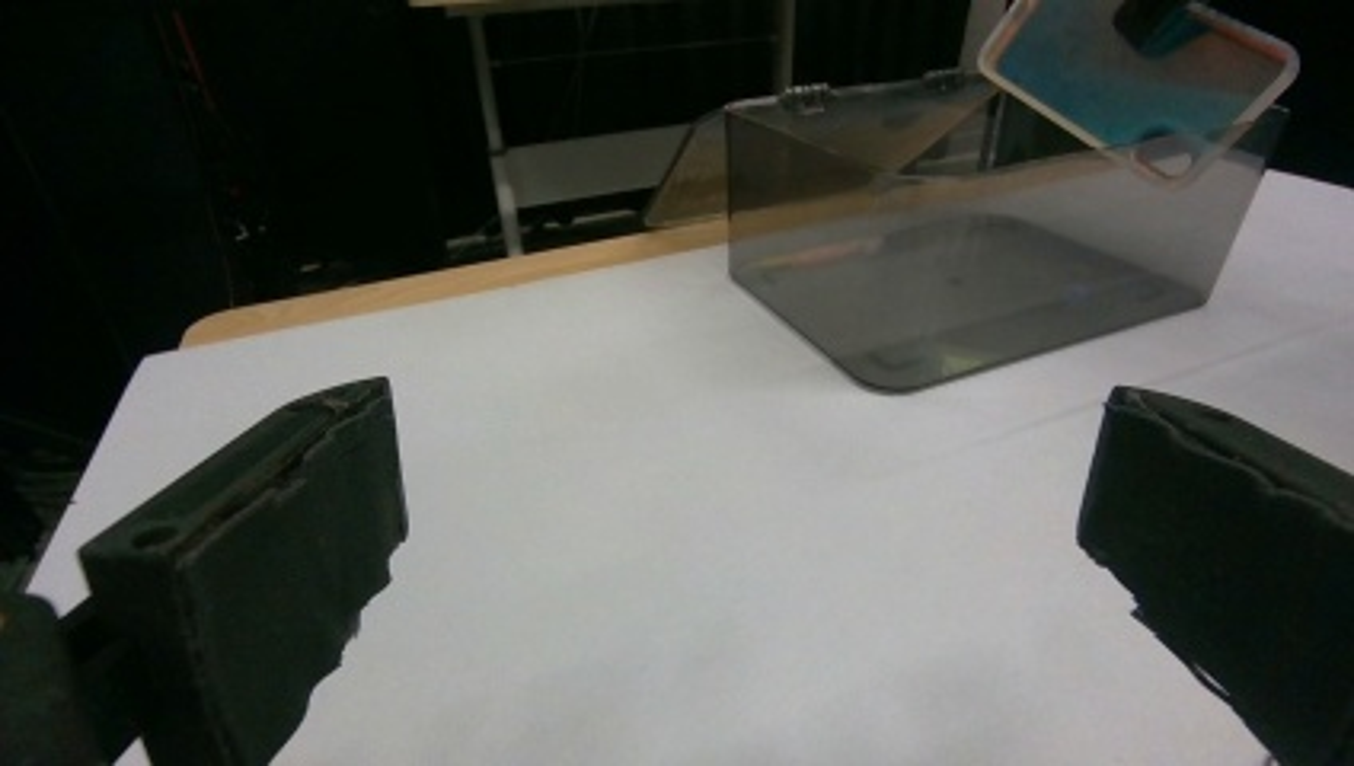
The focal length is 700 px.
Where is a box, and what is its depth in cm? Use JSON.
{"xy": [953, 240], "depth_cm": 27.6}
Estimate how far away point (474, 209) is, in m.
1.829
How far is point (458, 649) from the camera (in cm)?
21.0
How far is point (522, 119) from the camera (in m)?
1.756
